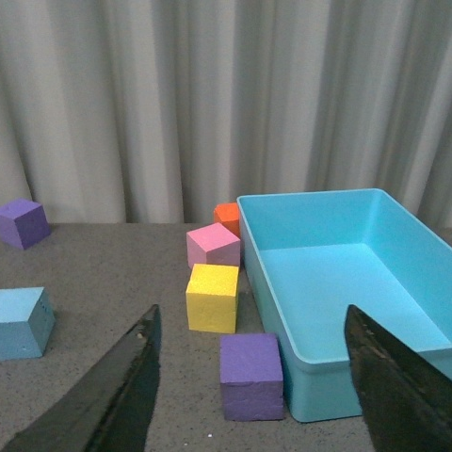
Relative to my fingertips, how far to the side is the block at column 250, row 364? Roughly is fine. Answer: Looks like 1 in to the right.
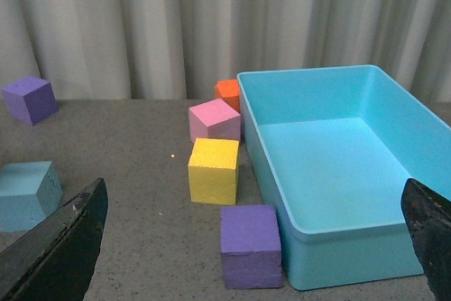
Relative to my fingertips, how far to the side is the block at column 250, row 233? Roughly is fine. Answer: Looks like 1 in to the right.
